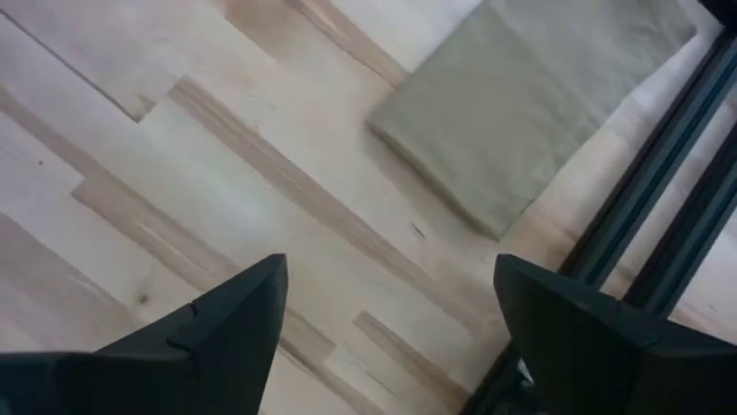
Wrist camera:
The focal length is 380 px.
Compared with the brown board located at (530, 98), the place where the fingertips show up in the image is lower.
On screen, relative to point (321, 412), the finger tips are higher.
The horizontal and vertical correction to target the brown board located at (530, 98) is 106 mm to the right and 36 mm up.
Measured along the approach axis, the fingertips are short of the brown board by 181 mm.
